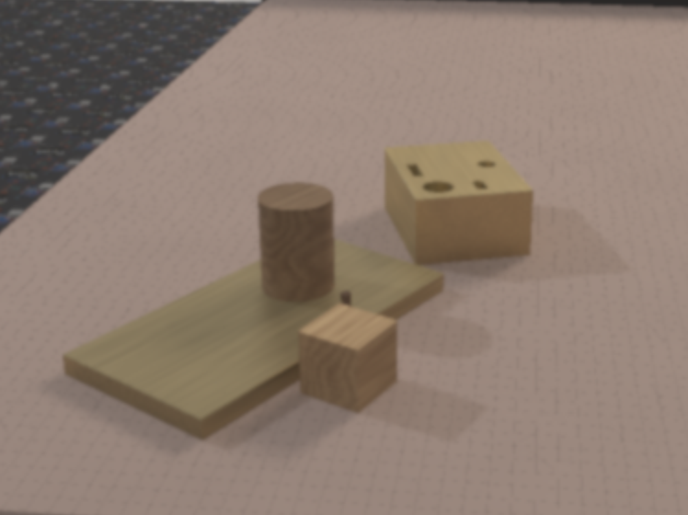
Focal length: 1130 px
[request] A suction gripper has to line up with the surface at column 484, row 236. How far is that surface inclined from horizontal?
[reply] 90°
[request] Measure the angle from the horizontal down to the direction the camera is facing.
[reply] 25°
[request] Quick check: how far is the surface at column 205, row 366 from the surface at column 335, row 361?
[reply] 62 mm
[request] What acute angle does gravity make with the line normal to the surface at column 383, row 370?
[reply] 90°
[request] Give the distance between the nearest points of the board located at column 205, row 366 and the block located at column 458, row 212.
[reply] 16 mm
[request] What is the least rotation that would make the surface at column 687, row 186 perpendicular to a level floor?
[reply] 90°
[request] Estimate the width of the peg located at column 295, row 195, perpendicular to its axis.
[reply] 38 mm
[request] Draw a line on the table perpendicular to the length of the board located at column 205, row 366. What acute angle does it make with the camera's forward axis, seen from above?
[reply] 50°
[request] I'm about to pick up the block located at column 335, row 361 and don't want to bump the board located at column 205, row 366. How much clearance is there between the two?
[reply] 5 mm
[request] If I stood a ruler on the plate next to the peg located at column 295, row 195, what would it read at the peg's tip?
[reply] 49 mm
